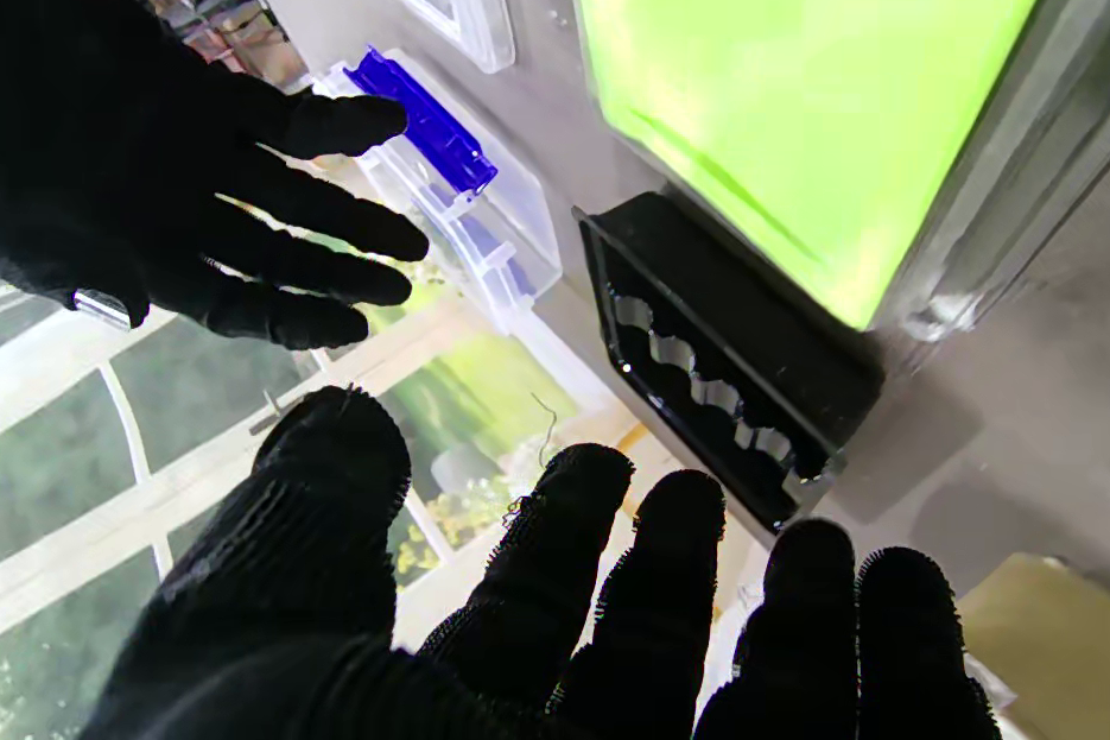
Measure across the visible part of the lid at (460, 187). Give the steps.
Actual size ≈ 19.3 cm
Edge pixels: (360, 65), (544, 290)
Size in the image = √((544 − 360)² + (290 − 65)²) = 291 px
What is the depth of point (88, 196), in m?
0.213
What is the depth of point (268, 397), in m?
0.687
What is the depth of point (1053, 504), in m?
0.198
